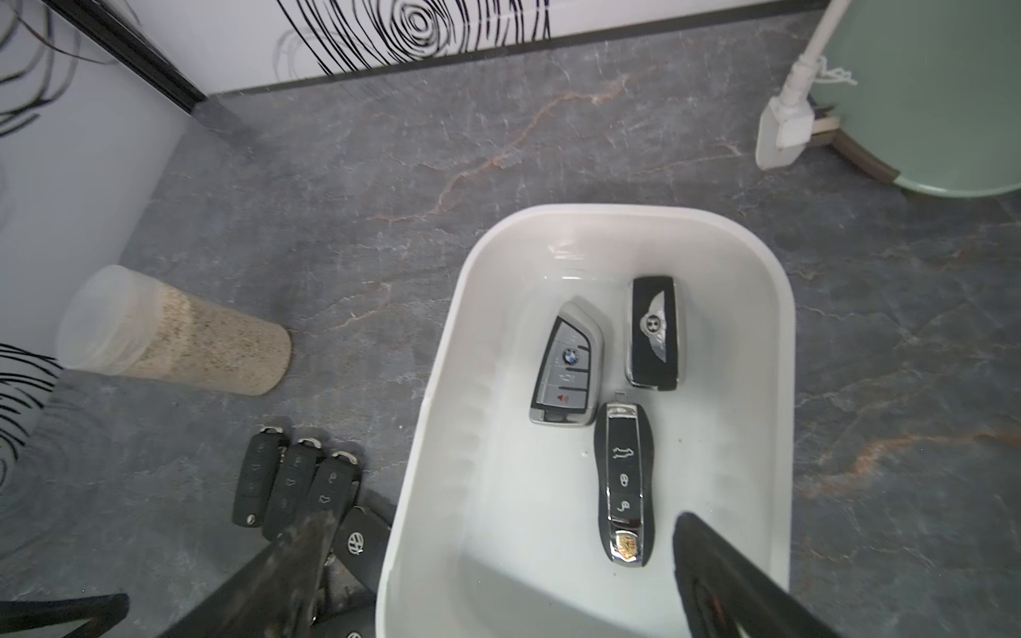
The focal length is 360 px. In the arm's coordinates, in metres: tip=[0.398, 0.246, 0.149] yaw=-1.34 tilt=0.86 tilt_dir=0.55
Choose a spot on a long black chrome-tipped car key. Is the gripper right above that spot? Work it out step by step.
Long black chrome-tipped car key: pixel (625, 479)
Spot straight below the gripper: (577, 483)
Error right in the image ≈ 0.029 m
Error up in the image ≈ 0.004 m
Image right, in the arm's axes = (cos(yaw), sin(yaw)) = (cos(-1.34), sin(-1.34)) = (0.229, -0.973)
Image up, in the arm's axes = (-sin(yaw), cos(yaw)) = (0.973, 0.229)
Move = error right * image right + error up * image up = 0.029 * (0.229, -0.973) + 0.004 * (0.973, 0.229) = (0.011, -0.027) m
New position = tip + move = (0.398, 0.246) + (0.011, -0.027) = (0.409, 0.219) m
Length of the move = sqrt(0.011^2 + (-0.027)^2) = 0.029 m
Lined up (within 0.02 m)? 0.029 >= 0.02, so no
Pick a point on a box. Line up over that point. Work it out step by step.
Box: pixel (441, 387)
Spot straight below the gripper: (577, 483)
Error right in the image ≈ -0.065 m
Error up in the image ≈ 0.048 m
Image right, in the arm's axes = (cos(yaw), sin(yaw)) = (cos(-1.34), sin(-1.34)) = (0.229, -0.973)
Image up, in the arm's axes = (-sin(yaw), cos(yaw)) = (0.973, 0.229)
Move = error right * image right + error up * image up = -0.065 * (0.229, -0.973) + 0.048 * (0.973, 0.229) = (0.032, 0.074) m
New position = tip + move = (0.398, 0.246) + (0.032, 0.074) = (0.430, 0.320) m
Length of the move = sqrt(0.032^2 + 0.074^2) = 0.081 m
Already lined up (within 0.02 m)? 0.081 >= 0.02, so no
